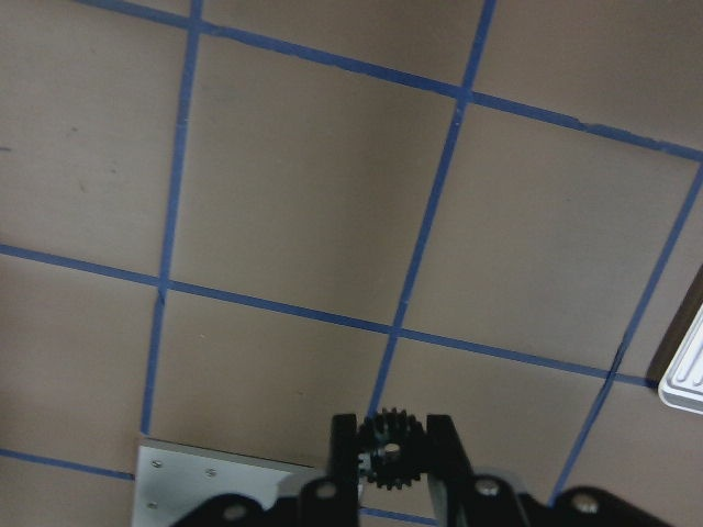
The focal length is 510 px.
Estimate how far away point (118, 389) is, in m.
0.547
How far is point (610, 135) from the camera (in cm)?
46.3
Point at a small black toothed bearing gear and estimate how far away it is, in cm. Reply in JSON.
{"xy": [391, 436], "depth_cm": 14.7}
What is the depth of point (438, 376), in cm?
54.7
